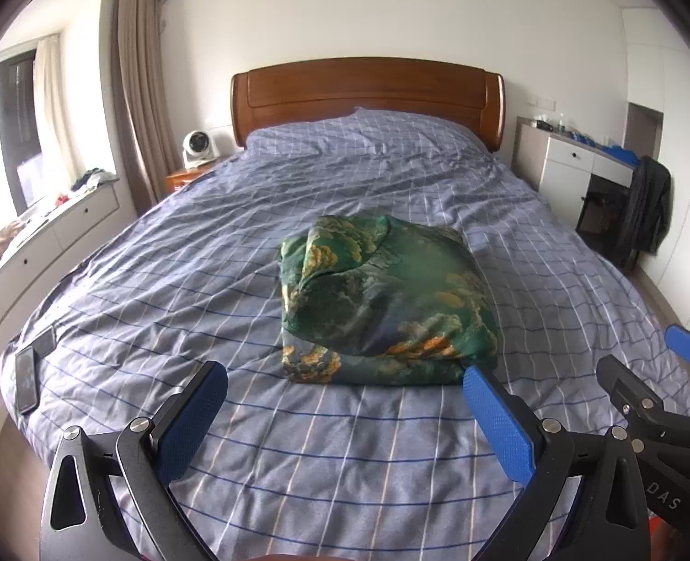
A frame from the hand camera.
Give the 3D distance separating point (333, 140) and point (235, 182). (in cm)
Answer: 61.9 centimeters
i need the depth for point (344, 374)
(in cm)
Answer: 31.4 centimeters
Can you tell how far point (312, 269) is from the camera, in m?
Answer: 0.332 meters
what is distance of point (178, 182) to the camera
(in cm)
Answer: 165.3 centimeters
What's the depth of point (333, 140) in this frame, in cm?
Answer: 137.2 centimeters
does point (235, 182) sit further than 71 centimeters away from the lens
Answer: Yep
